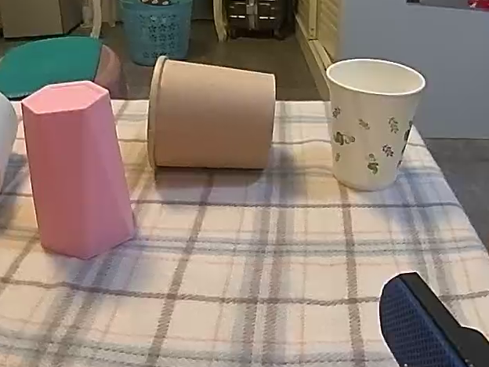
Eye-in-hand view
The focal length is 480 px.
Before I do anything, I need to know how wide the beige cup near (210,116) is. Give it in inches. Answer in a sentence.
The beige cup near (210,116) is approximately 3.4 in in width.
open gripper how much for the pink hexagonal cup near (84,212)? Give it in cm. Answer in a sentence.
The true width of the pink hexagonal cup near (84,212) is 5.6 cm.
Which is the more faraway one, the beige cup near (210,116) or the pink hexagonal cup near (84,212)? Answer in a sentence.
Of the beige cup near (210,116) and the pink hexagonal cup near (84,212), the one with the larger depth is the beige cup.
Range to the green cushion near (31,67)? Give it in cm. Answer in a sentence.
In camera coordinates, the green cushion near (31,67) has a depth of 78.2 cm.
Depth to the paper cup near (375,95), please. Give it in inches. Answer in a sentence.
The paper cup near (375,95) has a depth from the camera of 11.8 in.
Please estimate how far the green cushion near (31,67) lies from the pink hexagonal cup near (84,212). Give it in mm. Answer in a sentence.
The pink hexagonal cup near (84,212) lies at a distance from the green cushion near (31,67) of about 561 mm.
